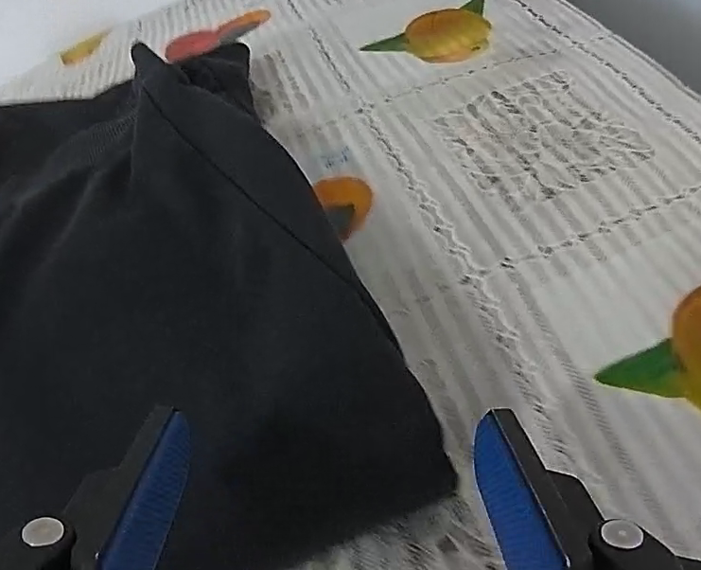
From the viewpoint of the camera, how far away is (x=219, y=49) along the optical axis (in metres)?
0.352

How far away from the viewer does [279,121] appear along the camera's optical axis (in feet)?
1.032

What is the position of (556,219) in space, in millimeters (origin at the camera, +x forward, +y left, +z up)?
(226, -83, 26)

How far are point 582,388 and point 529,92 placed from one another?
0.167 metres

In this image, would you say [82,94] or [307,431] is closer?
[307,431]

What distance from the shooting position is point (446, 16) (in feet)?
1.152

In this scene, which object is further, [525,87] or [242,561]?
[525,87]

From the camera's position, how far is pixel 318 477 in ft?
0.532

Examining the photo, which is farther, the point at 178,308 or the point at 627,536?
the point at 178,308

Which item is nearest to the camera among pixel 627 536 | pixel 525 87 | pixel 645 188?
pixel 627 536

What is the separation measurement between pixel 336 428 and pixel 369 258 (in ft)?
0.285

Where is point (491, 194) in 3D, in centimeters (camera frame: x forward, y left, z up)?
(24.3, -6.0, 3.8)

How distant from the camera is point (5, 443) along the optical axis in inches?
7.27

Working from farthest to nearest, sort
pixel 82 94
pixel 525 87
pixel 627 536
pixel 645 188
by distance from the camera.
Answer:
pixel 82 94, pixel 525 87, pixel 645 188, pixel 627 536

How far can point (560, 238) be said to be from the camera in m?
0.220

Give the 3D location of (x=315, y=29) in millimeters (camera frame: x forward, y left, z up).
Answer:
(381, 23, 176)

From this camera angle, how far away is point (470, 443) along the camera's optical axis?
0.179 m

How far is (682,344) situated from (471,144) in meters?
0.135

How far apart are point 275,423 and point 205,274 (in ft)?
0.223

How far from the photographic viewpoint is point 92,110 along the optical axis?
36.3cm

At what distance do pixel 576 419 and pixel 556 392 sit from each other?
0.039 ft

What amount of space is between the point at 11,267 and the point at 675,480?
270mm

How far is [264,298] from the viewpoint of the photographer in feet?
0.646
